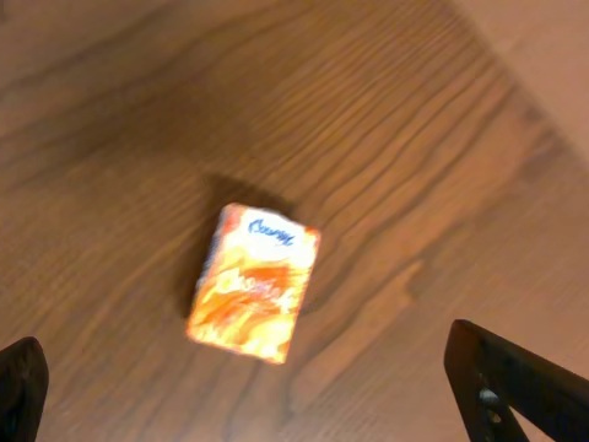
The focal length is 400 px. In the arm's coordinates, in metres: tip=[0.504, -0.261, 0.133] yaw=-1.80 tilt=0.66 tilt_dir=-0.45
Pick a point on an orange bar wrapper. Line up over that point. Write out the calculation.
Orange bar wrapper: at (252, 284)
Where the gripper would land: (198, 332)
Error right in the picture ≈ 0.026 m
Error up in the picture ≈ 0.025 m
Picture right, in the arm's axes = (cos(yaw), sin(yaw)) = (cos(-1.80), sin(-1.80)) = (-0.227, -0.974)
Picture up, in the arm's axes = (-sin(yaw), cos(yaw)) = (0.974, -0.227)
Move = error right × picture right + error up × picture up = 0.026 × (-0.227, -0.974) + 0.025 × (0.974, -0.227) = (0.018, -0.031) m
New position = tip + move = (0.504, -0.261) + (0.018, -0.031) = (0.522, -0.292) m
Distance to move = √(0.018² + (-0.031)²) = 0.036 m
Lined up to begin with (within 0.02 m)? 0.036 ≥ 0.02, so no
